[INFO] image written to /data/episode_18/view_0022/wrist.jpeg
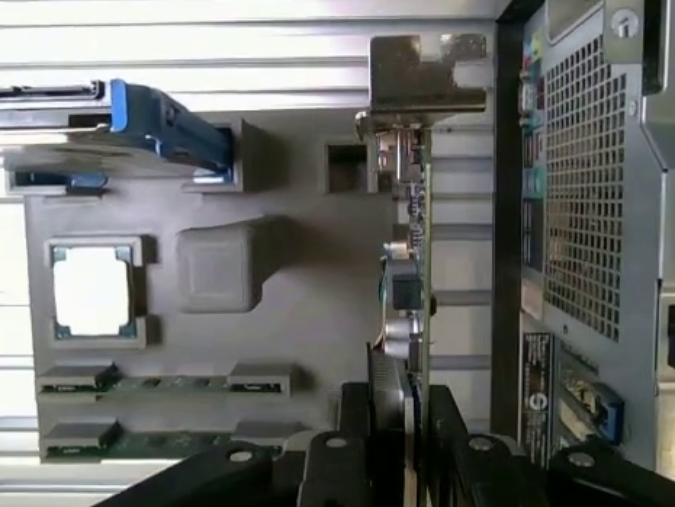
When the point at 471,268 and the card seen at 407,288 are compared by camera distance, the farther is the point at 471,268.
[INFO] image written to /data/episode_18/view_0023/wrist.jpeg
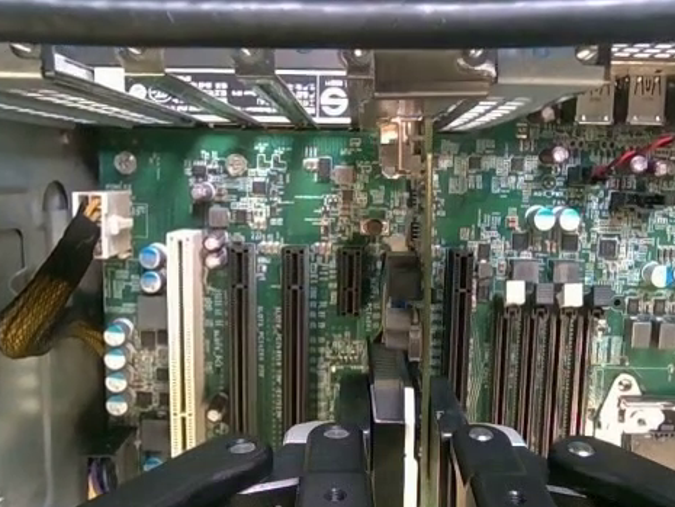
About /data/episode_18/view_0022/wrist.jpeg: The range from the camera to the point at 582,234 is 22.9 cm.
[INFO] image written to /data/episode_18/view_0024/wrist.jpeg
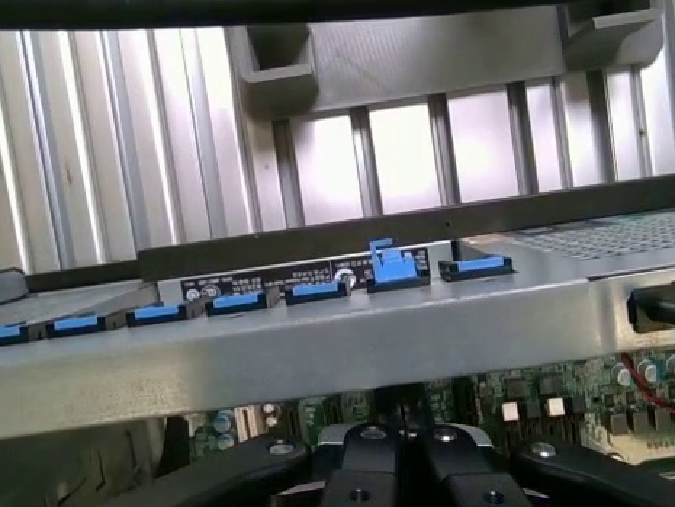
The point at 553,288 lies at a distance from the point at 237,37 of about 18.4 cm.
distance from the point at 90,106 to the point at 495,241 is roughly 21.0 cm
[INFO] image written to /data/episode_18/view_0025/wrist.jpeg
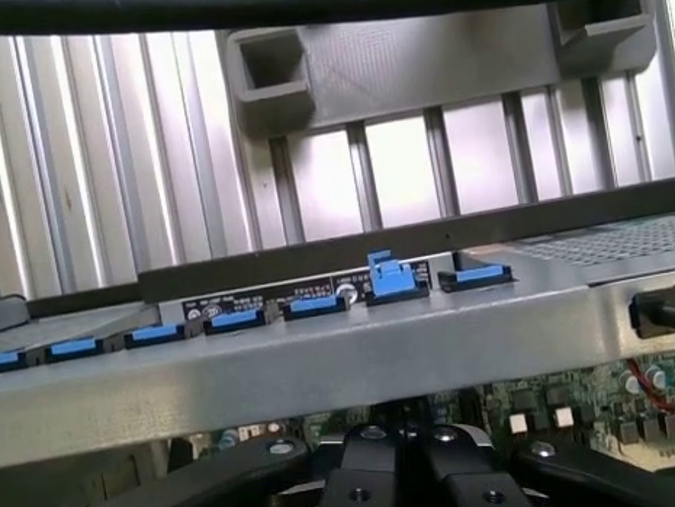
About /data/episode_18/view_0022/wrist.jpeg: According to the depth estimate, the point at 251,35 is 33.5 cm from the camera.
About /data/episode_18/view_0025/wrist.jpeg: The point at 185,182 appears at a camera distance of 29.0 cm.
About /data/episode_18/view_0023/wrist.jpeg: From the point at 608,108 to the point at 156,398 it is 19.9 cm.
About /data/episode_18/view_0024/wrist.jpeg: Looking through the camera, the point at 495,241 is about 22.7 cm away.
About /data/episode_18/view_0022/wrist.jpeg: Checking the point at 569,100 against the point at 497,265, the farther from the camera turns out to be the point at 497,265.
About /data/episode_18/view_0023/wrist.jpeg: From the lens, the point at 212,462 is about 9.9 cm away.
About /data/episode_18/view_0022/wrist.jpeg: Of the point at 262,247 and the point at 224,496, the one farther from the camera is the point at 262,247.
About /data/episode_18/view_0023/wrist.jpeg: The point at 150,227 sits 21.9 cm from the camera.
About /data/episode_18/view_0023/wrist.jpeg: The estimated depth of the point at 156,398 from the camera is 22.6 cm.
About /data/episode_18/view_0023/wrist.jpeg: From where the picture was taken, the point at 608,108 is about 19.2 cm away.
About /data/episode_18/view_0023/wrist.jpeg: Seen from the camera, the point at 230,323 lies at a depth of 21.8 cm.
